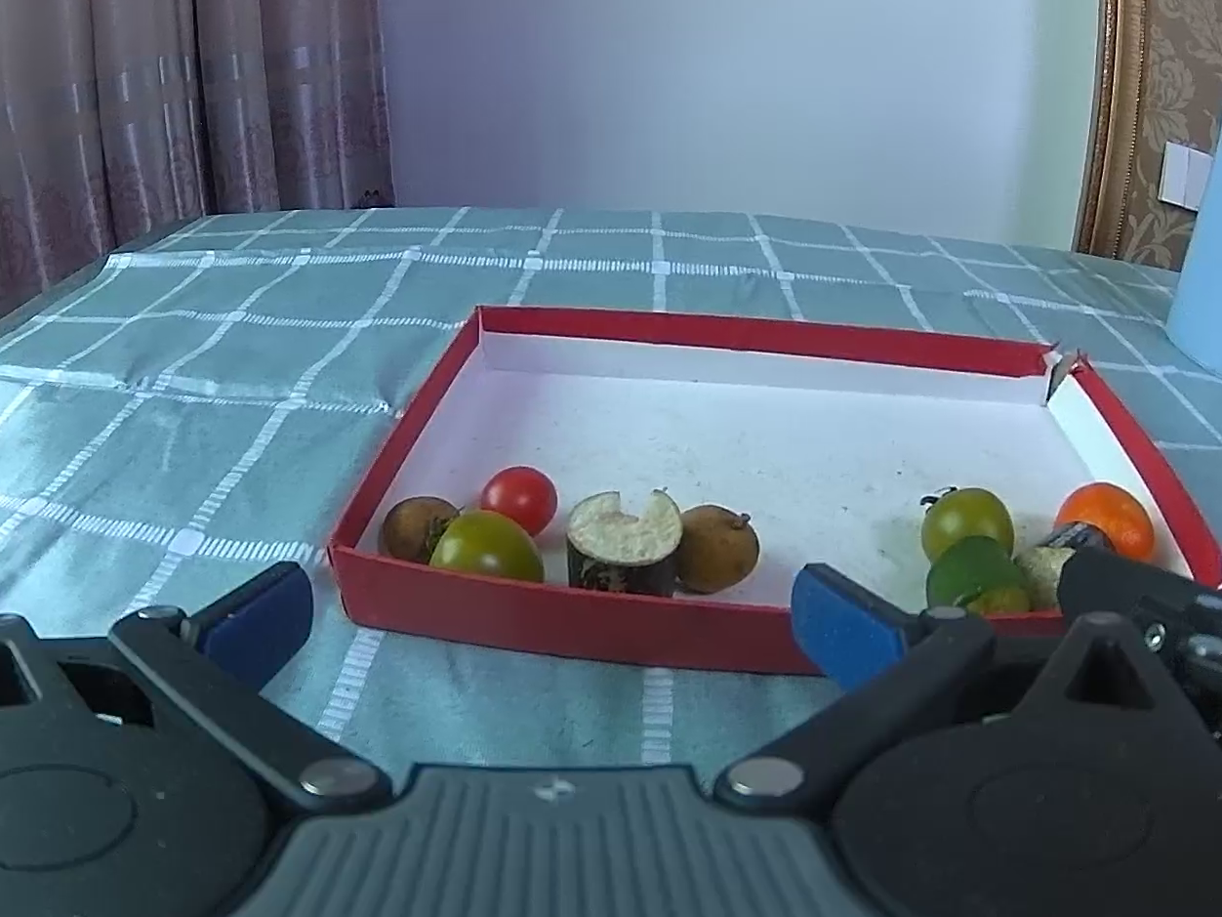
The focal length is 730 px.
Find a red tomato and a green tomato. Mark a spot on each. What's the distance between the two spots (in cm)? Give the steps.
Red tomato: at (522, 494), depth ~ 24.9 cm
Green tomato: at (478, 542), depth ~ 21.2 cm
Difference across the image ~ 1.5 cm
Depth difference = 24.9 - 21.2 = 3.7 cm
Straight-line distance = sqrt(difference across the image**2 + depth difference**2) = sqrt(1.5**2 + 3.7**2) = 4.0 cm
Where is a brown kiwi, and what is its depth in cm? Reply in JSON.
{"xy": [717, 556], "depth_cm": 22.1}
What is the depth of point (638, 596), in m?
0.188
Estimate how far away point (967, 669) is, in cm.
7.7
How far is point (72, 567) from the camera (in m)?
0.233
